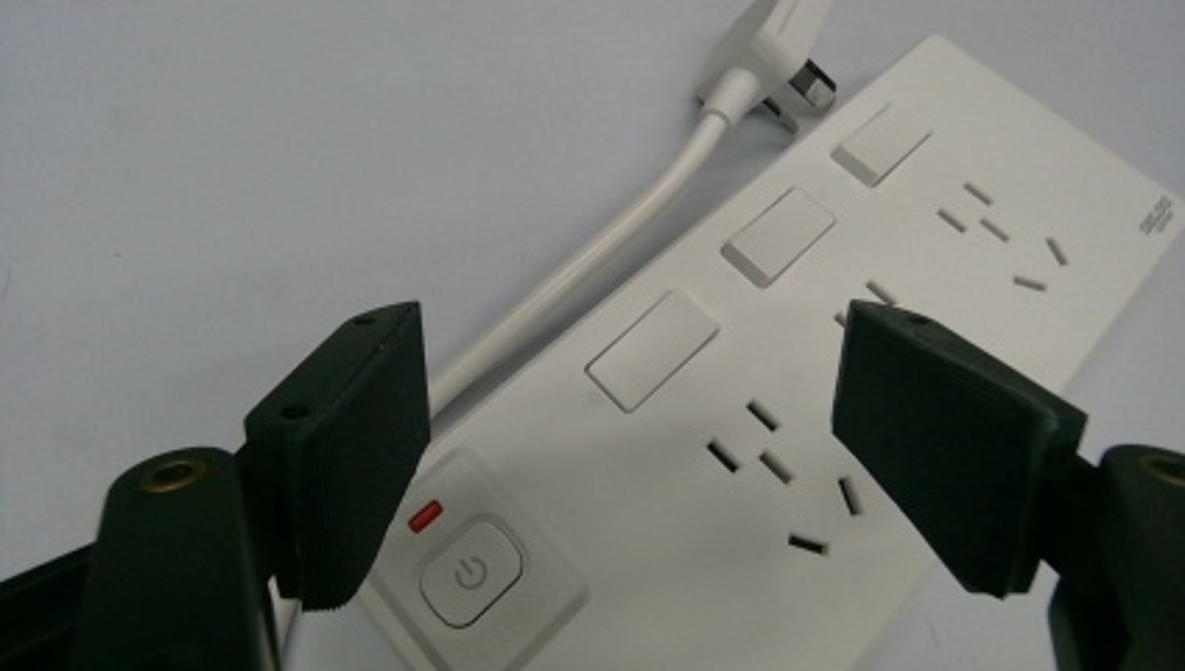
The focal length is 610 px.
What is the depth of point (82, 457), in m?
0.141
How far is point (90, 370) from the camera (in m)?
0.149
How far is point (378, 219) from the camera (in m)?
0.170
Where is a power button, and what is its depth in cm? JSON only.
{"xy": [470, 574], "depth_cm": 11.1}
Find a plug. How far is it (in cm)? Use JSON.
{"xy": [758, 62], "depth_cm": 16.3}
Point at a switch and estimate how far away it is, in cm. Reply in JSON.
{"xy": [873, 149], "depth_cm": 15.5}
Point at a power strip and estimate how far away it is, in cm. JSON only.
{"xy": [646, 524], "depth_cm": 11.9}
